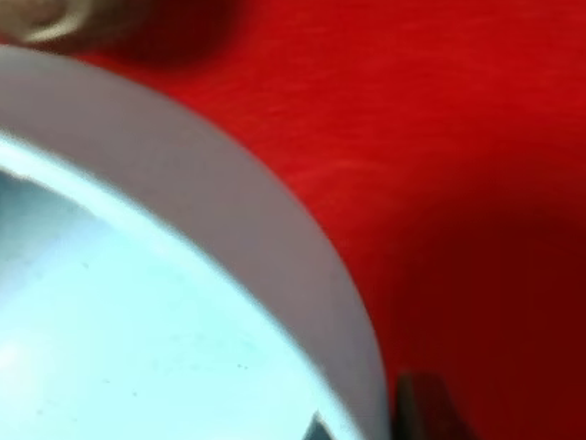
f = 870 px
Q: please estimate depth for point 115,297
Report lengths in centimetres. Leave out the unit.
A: 14.0
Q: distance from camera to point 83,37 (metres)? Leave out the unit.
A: 0.226
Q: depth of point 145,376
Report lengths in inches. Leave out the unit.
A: 5.6
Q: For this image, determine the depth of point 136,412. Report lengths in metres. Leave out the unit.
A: 0.144
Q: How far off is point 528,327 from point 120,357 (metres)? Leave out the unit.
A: 0.168
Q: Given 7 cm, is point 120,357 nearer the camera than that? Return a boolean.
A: false
